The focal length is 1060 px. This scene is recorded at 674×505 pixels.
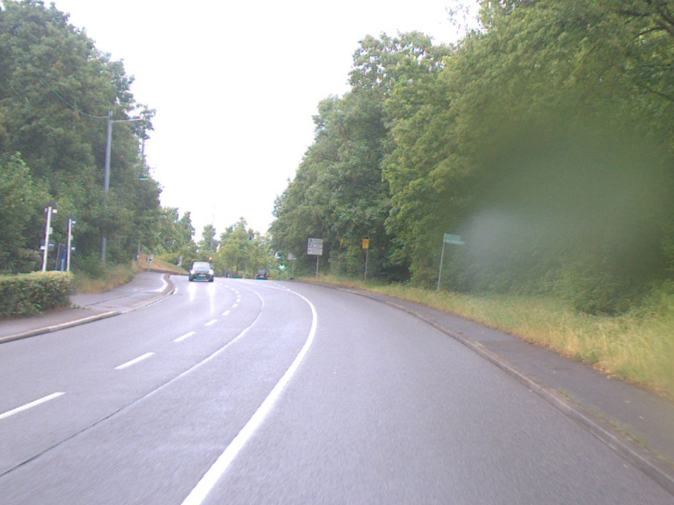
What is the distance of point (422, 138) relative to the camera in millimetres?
48023

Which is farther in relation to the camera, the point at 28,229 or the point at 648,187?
the point at 28,229

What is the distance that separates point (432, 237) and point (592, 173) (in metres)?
25.1

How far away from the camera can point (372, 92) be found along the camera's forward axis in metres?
73.9

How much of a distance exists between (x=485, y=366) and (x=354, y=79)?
58.4 meters

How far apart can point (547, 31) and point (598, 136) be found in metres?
3.95

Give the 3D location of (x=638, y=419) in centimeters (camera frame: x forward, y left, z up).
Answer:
(1008, -294, -155)

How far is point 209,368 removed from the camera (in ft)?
53.9

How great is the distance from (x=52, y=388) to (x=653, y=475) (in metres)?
8.35

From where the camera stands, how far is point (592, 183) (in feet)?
76.6

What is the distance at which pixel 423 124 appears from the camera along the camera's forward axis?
5029 cm

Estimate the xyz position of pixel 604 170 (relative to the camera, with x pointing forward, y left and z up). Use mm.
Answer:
(24362, -6261, 1847)

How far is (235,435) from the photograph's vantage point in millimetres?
10024

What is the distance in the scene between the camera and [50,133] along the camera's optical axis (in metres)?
51.2

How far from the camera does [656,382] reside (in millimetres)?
13106

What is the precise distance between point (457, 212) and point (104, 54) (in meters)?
28.0

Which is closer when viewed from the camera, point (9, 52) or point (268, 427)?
point (268, 427)

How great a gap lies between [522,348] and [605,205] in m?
5.59

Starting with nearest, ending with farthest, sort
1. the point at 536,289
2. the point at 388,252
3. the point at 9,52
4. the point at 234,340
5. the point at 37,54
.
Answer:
the point at 234,340 < the point at 536,289 < the point at 37,54 < the point at 9,52 < the point at 388,252

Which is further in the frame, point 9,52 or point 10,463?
point 9,52

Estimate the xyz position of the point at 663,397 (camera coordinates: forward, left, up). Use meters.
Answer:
(11.93, -3.76, -1.60)

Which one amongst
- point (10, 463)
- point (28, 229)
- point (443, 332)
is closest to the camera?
point (10, 463)

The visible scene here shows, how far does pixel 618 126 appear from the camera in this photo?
24.6 m
